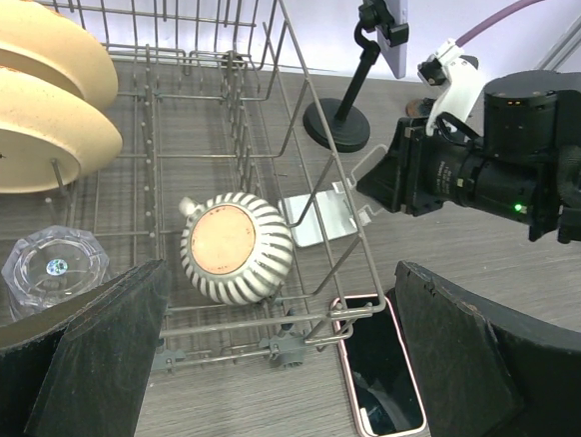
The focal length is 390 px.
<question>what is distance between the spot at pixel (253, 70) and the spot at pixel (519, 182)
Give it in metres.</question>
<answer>Around 0.491 metres, point to point.</answer>
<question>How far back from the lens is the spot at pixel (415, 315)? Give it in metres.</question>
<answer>Its depth is about 0.127 metres.</answer>
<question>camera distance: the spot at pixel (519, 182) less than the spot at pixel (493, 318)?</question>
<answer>No</answer>
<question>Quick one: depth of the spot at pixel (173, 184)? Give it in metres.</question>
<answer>I'd estimate 0.495 metres.</answer>
